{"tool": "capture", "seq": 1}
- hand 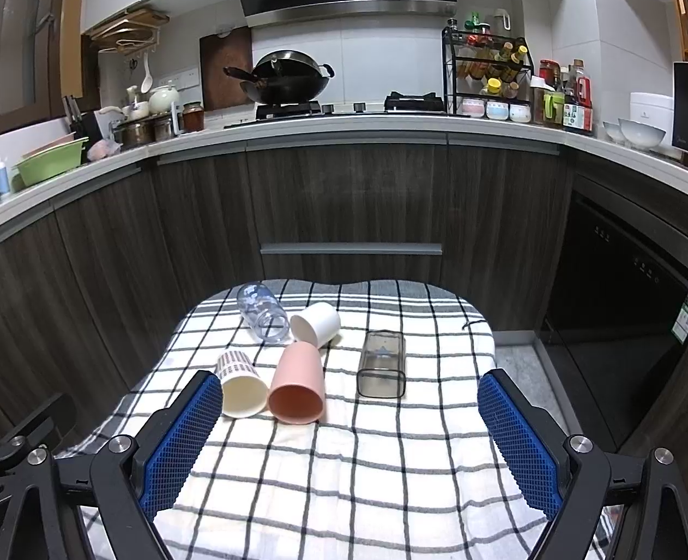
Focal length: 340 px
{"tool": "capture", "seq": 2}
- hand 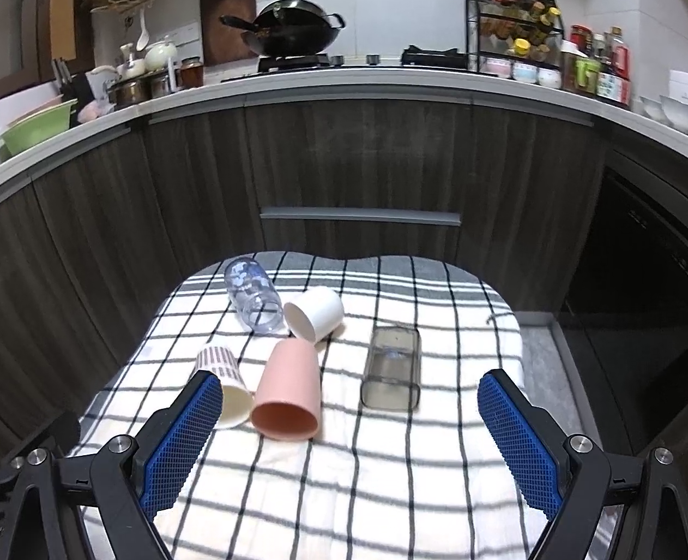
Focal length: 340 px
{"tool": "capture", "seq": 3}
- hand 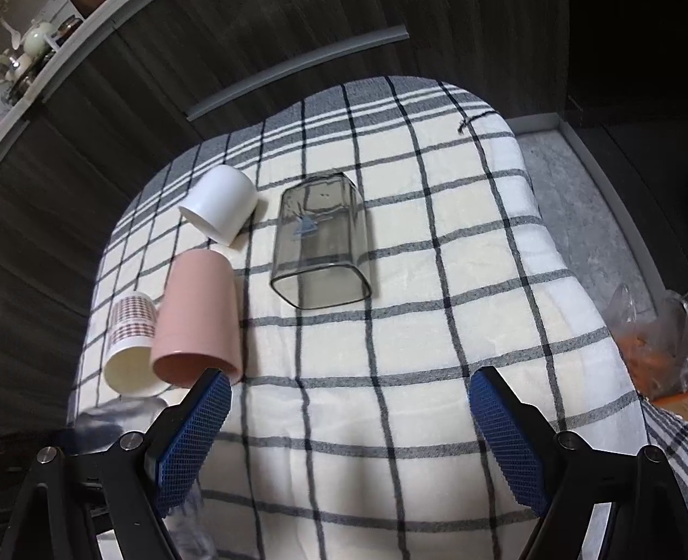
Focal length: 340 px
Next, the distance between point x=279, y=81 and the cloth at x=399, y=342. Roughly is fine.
~71 cm

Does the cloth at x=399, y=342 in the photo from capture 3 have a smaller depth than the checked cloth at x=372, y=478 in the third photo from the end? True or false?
true

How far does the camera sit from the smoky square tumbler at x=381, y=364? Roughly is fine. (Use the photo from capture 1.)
~50 cm

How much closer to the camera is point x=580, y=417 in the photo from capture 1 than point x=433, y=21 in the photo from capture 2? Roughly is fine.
27 cm

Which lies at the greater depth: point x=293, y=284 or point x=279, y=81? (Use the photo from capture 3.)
point x=279, y=81

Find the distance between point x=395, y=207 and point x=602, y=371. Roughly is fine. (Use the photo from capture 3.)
~21 cm

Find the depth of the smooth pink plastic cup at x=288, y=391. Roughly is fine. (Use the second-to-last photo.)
~32 cm

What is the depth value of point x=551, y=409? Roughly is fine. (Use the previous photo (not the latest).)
~81 cm

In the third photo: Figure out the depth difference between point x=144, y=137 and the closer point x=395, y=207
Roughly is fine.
~47 cm

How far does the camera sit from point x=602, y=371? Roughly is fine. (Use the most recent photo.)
~16 cm

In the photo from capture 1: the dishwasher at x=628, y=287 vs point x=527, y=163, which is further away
point x=527, y=163

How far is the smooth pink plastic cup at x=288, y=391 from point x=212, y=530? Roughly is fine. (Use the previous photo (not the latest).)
~17 cm

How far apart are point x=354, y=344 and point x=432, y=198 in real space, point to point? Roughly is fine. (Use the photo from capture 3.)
~14 cm

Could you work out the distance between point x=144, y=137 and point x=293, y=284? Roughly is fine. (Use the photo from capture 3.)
~81 cm

